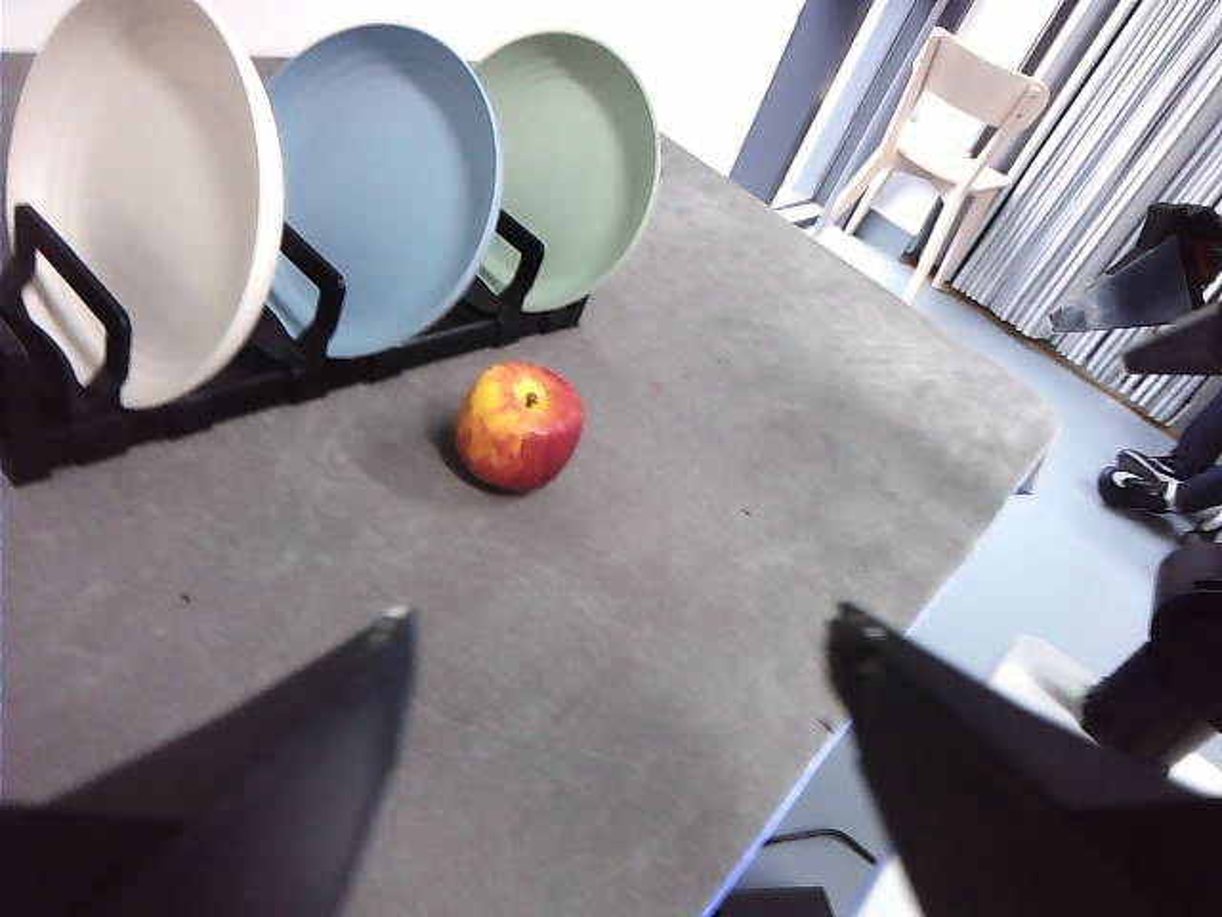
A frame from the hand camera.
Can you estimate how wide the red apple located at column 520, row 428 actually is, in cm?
6.9 cm
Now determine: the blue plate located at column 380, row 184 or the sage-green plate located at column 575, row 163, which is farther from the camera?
the sage-green plate
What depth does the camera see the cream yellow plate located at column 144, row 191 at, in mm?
459 mm
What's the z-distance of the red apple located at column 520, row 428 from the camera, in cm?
47.9 cm
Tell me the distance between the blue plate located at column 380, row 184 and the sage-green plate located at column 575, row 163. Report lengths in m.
0.162 m
